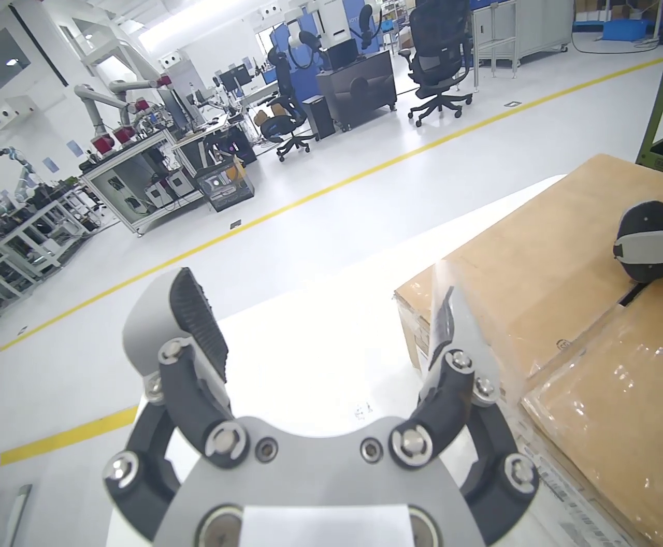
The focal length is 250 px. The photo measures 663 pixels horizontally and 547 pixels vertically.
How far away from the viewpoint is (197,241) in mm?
2359

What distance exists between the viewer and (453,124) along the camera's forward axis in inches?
94.22

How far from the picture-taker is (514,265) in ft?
0.696

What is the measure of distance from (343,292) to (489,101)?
3.310 metres

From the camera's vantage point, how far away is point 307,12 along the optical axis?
2822mm

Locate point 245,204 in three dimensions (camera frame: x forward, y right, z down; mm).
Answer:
(2615, -815, -756)

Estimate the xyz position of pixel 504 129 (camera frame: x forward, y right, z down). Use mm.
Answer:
(2014, 1557, -1257)

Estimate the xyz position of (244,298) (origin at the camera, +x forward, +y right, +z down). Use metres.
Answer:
(1.534, -0.486, 0.141)

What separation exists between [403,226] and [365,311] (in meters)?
1.233

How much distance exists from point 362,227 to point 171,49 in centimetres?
561.3

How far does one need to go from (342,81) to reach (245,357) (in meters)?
3.645

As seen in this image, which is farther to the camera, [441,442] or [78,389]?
[78,389]

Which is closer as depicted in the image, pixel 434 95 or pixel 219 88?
pixel 434 95

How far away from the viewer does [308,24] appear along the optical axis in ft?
9.863

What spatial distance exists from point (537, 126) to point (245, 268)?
8.539ft

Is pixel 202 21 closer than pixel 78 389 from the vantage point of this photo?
No

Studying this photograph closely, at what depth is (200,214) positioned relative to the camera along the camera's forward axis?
2.885 metres

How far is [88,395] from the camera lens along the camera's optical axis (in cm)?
135.2

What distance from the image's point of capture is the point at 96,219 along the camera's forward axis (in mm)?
4069

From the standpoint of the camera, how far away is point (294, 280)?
149.7 centimetres

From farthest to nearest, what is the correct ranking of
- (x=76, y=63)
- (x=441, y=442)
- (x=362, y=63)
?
(x=76, y=63) → (x=362, y=63) → (x=441, y=442)

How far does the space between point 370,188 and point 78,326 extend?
8.871ft

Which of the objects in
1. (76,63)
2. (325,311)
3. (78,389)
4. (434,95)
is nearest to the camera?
(325,311)
